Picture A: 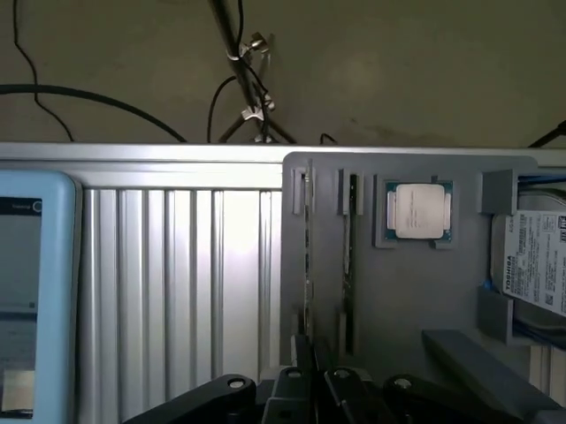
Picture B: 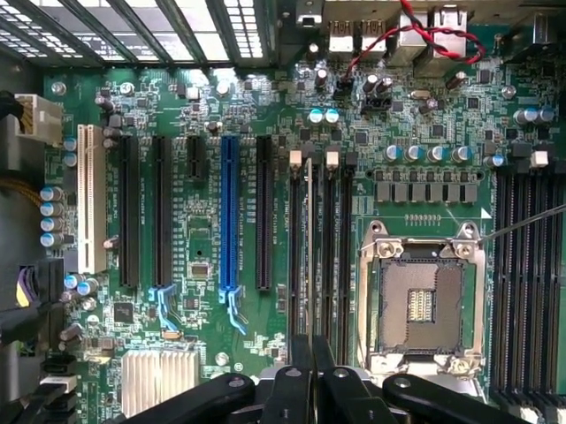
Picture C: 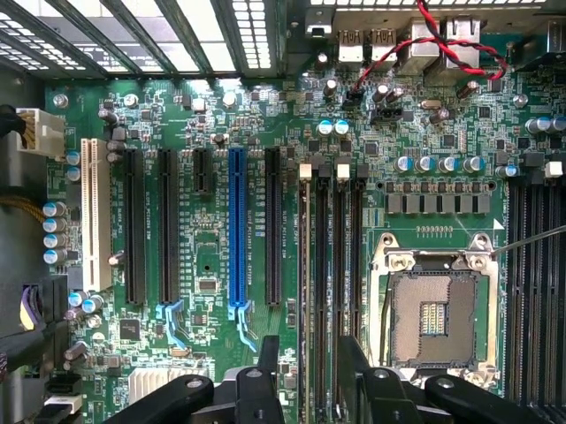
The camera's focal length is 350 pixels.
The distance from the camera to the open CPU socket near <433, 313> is 207 millimetres.
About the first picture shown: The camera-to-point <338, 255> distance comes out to 282 millimetres.
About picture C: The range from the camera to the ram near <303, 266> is 207 millimetres.
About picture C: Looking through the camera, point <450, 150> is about 205 millimetres away.
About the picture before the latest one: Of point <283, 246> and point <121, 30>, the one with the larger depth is point <283, 246>.
